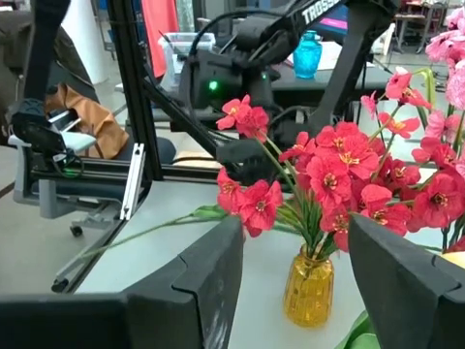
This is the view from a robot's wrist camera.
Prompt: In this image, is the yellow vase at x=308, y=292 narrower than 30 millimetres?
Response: no

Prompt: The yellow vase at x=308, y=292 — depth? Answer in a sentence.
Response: I'd say 392 millimetres.

